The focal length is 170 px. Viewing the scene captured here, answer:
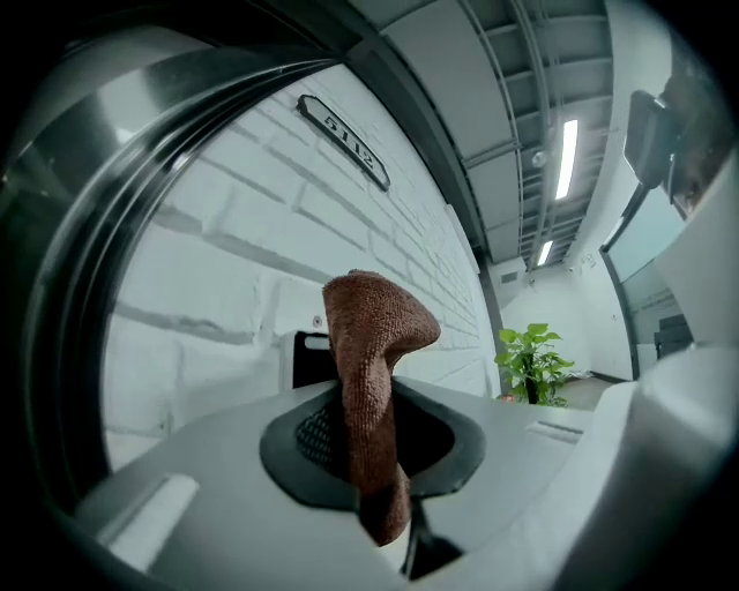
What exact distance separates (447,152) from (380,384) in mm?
2216

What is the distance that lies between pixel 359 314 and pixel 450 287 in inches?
25.14

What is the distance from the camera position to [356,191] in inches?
10.48

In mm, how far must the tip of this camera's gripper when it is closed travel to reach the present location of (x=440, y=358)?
324

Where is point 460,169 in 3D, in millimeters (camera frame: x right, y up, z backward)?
(1035, 1432, -1610)

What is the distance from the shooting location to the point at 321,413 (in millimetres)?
67

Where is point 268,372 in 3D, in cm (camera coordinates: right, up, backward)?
(-7.1, -5.6, -10.7)

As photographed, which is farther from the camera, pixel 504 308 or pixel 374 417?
pixel 504 308

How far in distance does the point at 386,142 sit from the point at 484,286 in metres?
3.229

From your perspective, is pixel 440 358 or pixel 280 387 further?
pixel 440 358

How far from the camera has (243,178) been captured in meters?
0.118

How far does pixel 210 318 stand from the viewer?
87mm

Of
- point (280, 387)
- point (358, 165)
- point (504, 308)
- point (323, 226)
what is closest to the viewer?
point (280, 387)

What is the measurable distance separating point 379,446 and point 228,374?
0.098m

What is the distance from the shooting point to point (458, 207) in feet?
7.249

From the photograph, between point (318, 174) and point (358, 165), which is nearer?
point (318, 174)

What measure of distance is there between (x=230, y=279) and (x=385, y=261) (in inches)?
8.64

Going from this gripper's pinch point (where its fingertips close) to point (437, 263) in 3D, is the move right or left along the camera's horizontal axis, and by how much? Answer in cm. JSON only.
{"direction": "right", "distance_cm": 22.0}

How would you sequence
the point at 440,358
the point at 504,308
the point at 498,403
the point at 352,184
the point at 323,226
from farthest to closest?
the point at 504,308
the point at 440,358
the point at 352,184
the point at 323,226
the point at 498,403

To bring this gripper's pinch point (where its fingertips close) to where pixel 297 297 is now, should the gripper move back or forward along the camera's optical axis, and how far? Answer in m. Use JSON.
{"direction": "forward", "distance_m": 0.033}

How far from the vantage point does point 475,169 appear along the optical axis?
4.563ft

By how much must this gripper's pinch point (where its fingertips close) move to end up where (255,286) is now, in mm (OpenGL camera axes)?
(-92, 59, -6)

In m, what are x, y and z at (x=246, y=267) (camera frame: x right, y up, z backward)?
(-0.091, 0.020, -0.113)

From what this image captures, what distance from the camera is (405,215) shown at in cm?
43.9

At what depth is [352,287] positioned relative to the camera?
94 mm

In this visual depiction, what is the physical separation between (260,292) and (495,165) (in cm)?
223.2

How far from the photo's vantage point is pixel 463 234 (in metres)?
1.766
